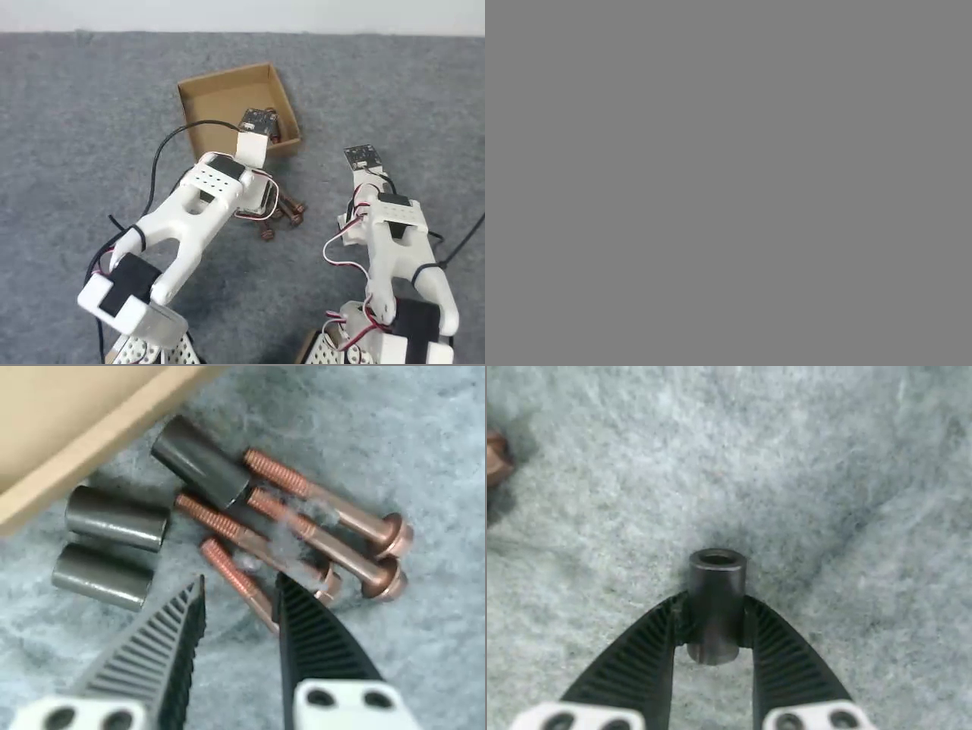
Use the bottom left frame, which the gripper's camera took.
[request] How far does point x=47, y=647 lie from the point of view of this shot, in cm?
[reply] 15.2 centimeters.
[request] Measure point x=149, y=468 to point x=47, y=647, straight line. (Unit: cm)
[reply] 9.0 centimeters.
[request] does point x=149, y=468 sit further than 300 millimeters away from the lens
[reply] No.
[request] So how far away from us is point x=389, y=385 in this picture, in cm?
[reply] 14.2 centimeters.
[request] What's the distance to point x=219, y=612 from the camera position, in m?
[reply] 0.149 meters.
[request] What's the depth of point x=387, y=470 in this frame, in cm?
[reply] 15.0 centimeters.
